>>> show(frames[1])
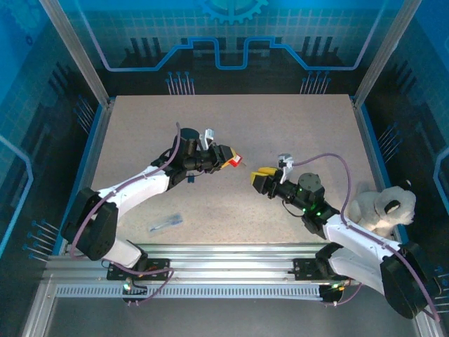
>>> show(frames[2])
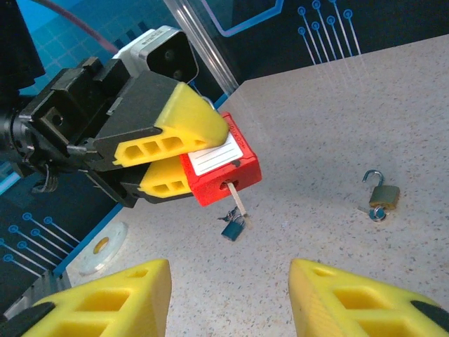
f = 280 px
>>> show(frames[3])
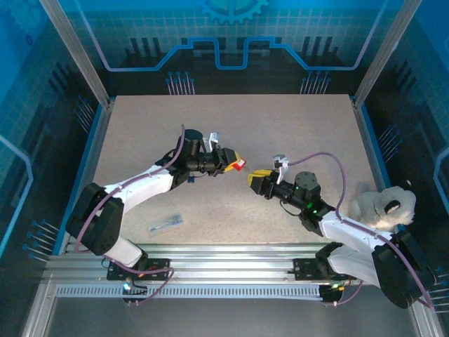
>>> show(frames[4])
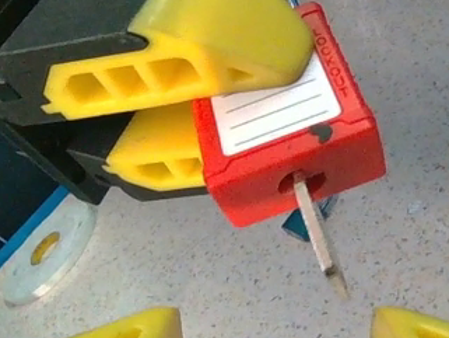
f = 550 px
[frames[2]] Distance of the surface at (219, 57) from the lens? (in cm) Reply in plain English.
It's roughly 84.8cm from the lens.

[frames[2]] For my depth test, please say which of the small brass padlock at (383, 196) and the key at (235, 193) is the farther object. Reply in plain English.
I'd go with the small brass padlock.

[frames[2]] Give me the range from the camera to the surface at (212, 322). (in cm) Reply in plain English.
Roughly 30.7cm.

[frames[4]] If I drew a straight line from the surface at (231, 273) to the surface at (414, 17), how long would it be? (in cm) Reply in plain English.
27.1cm or so.

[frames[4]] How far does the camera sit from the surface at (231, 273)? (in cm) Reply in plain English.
Maybe 39.7cm.

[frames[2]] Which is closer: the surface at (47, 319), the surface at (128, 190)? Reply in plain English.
Pretty sure it's the surface at (47, 319).

